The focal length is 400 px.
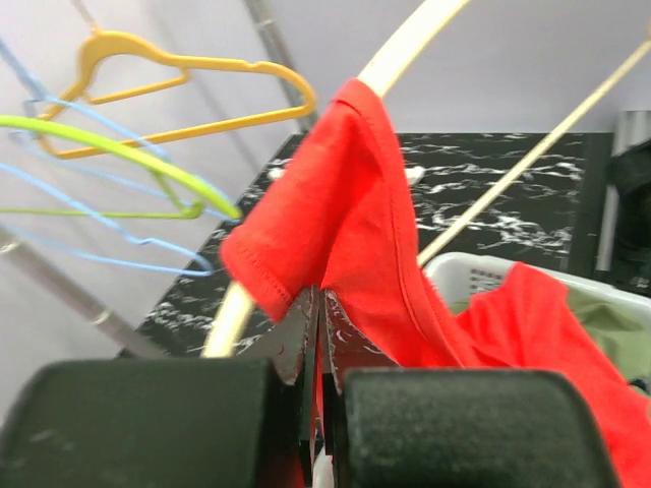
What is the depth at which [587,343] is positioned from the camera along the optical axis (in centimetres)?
35.9

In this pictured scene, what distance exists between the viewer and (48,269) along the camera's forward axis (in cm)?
38.8

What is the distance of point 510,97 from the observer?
80.5cm

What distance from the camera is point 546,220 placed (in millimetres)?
637

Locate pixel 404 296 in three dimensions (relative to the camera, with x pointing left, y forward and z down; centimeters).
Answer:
(-2.8, 14.4, 1.8)

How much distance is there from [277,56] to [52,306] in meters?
0.727

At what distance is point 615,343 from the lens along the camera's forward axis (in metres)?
0.373

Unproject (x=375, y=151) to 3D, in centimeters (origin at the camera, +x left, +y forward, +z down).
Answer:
(-1.6, 12.8, -3.1)

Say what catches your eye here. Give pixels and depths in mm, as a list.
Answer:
- cloth (356, 204): 138 mm

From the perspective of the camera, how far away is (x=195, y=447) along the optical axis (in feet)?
0.097

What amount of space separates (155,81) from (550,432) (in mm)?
858

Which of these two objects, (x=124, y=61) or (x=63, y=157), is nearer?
(x=63, y=157)

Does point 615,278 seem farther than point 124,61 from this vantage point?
No

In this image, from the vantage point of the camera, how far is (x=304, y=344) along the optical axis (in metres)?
0.091

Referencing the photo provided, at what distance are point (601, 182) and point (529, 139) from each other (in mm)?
171

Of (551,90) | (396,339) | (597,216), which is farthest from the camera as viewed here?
(551,90)

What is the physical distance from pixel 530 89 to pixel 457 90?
143mm

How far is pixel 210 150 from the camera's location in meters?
0.879
